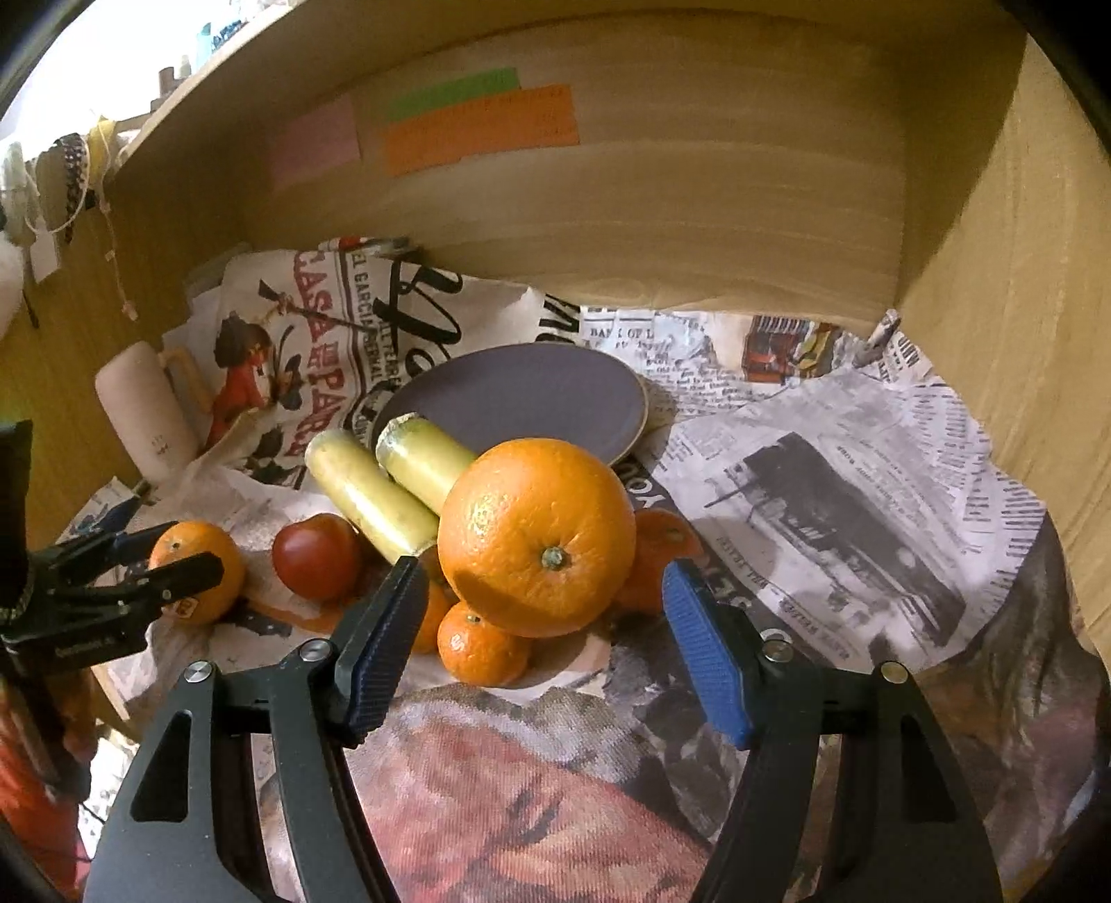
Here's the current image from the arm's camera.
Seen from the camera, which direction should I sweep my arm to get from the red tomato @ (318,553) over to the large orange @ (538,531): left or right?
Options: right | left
right
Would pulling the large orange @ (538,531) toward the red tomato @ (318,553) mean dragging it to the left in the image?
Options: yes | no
yes
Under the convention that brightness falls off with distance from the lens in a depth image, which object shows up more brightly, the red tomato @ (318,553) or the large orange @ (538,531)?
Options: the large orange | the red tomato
the large orange
